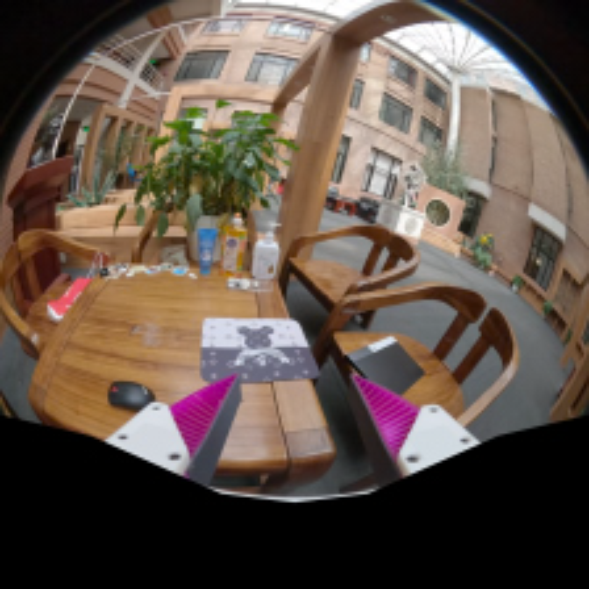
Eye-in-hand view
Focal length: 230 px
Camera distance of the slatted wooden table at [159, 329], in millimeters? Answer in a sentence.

The z-distance from the camera to the slatted wooden table at [159, 329] is 477 mm.

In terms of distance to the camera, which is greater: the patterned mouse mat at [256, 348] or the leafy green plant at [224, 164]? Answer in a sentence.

In terms of distance to the camera, between the patterned mouse mat at [256, 348] and the leafy green plant at [224, 164] the larger belongs to the leafy green plant.

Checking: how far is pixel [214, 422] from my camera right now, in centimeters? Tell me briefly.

The camera sees pixel [214, 422] at a depth of 9.7 cm.

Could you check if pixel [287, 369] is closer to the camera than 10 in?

no

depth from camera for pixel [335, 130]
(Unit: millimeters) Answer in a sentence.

In this image, the depth of pixel [335, 130] is roughly 1439 mm.

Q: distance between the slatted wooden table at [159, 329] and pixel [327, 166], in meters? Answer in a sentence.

Measured point to point, the slatted wooden table at [159, 329] and pixel [327, 166] are 1.679 m apart.

